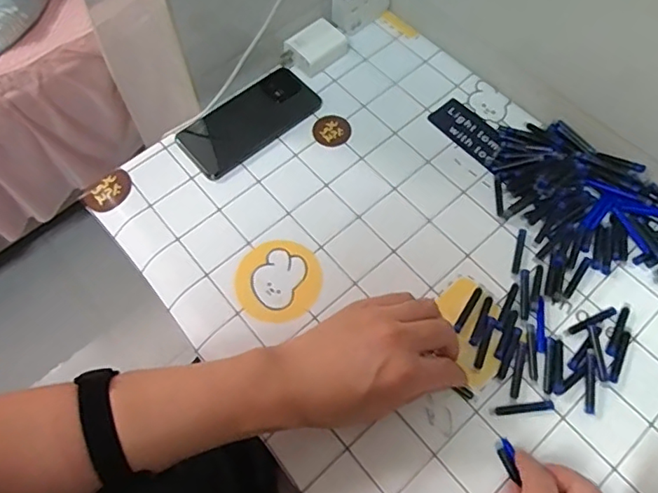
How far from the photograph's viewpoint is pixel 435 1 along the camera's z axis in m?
0.606

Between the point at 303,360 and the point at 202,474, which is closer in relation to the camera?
the point at 303,360

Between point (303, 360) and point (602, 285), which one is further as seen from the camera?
point (602, 285)

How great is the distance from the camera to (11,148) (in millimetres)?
977

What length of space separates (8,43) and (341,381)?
90.1 centimetres

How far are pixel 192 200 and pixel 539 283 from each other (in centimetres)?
33.7

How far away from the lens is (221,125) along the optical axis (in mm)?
579

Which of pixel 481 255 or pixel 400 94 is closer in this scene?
pixel 481 255

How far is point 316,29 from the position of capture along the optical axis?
60.2 cm

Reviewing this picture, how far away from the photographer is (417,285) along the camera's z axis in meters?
0.509

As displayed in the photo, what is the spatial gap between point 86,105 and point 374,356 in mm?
868

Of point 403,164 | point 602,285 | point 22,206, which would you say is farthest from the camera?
point 22,206

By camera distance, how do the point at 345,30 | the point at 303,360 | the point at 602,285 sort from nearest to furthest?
the point at 303,360, the point at 602,285, the point at 345,30

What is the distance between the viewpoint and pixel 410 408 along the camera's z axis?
0.464 metres

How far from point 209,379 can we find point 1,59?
83.8 centimetres

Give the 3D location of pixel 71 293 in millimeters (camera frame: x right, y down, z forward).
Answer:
(-605, 107, 1298)

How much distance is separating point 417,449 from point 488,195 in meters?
0.247

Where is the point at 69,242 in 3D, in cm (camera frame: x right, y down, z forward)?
(-62.8, -1.2, 132.1)

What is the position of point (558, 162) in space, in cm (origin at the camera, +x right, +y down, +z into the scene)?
(22.8, -8.4, 54.6)

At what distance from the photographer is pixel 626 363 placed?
479mm

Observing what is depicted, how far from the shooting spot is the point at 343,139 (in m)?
0.578

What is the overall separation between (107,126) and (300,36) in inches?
24.88

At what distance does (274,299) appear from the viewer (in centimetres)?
50.0
